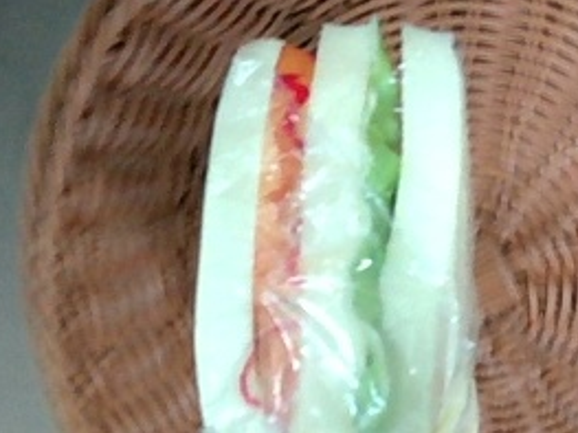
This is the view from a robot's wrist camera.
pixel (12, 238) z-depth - 37.3 cm.
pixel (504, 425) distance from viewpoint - 30.2 cm.
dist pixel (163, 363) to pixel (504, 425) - 12.8 cm.
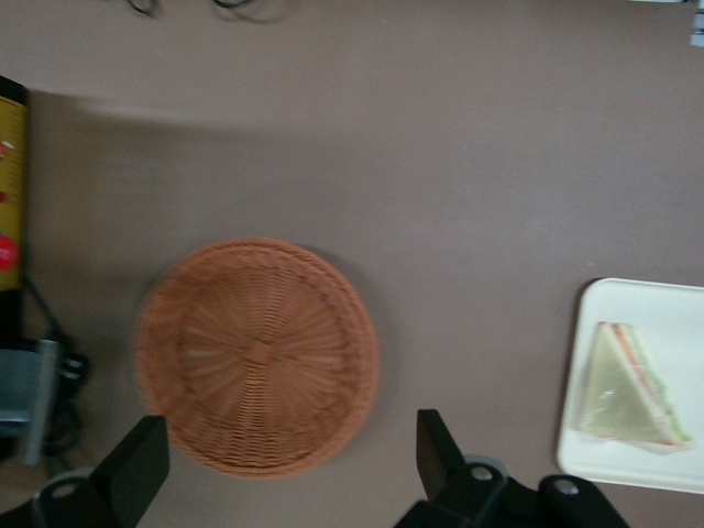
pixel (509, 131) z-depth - 52.8 cm.
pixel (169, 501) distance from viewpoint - 58.1 cm.
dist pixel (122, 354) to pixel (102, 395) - 6.4 cm.
